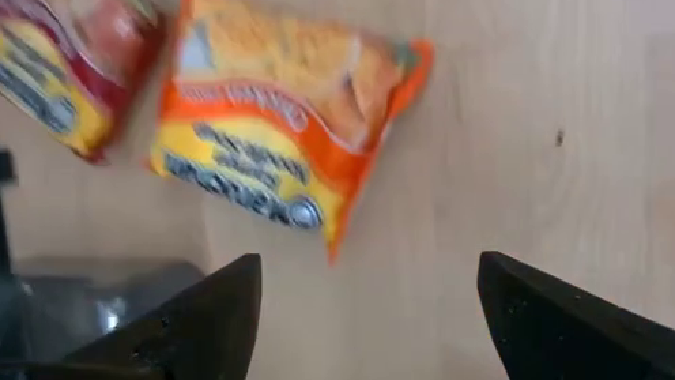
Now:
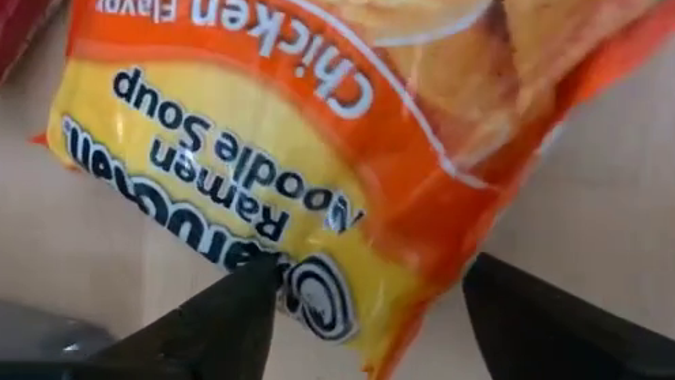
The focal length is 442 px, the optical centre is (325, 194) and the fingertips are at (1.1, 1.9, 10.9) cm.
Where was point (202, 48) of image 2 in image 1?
[232, 108]
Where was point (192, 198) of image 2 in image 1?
[233, 178]
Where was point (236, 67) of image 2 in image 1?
[249, 115]
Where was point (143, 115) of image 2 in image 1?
[210, 142]
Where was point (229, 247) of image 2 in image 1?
[252, 196]
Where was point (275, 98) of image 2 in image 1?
[268, 127]
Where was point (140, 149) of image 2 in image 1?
[209, 159]
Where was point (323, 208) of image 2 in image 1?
[296, 173]
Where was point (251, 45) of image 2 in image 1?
[254, 105]
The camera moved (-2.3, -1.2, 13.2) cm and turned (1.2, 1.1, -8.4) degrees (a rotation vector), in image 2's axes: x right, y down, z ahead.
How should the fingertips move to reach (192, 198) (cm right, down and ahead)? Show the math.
Same point in image 1: (233, 178)
Lens distortion: small, but there's too little parallax to triangulate reliably
Depth ≈ 10.0 cm
Right of the camera = (x - centre x) * depth / focal length = (192 - 325) * 10.0 / 442 = -3.0 cm
Down from the camera = (y - centre y) * depth / focal length = (198 - 194) * 10.0 / 442 = 0.1 cm
Offset = (right, down, depth) - fingertips = (-3.0, 0.1, 10.0) - (1.1, 1.9, 10.9) = (-4.1, -1.8, -0.9) cm
Between the fingers? no
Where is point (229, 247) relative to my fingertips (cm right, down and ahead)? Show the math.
Same point in image 1: (252, 196)
Lens distortion: small
Corrected for the turn = (252, 196) rotated by (-1.2, -1.1, 8.4) degrees = (243, 194)
Parallax in y = 194 - 247 = -53 px
Pixels from centre = 194 - 194 = 0 px
Depth = (focal length * move down - pixels from centre * move ahead) / parallax = (442 * (-1.2) - 0 * 13.2) / (-53) = (-530.4 - 0) / (-53) = -530.4 / (-53) = 10.0 cm
Right of the camera = (x - centre x) * depth / focal length = (229 - 325) * 10.0 / 442 = -2.2 cm
Down from the camera = (y - centre y) * depth / focal length = (247 - 194) * 10.0 / 442 = 1.2 cm
Offset = (right, down, depth) - fingertips = (-2.2, 1.2, 10.0) - (1.1, 1.9, 10.9) = (-3.3, -0.7, -0.9) cm
Between the fingers? maybe
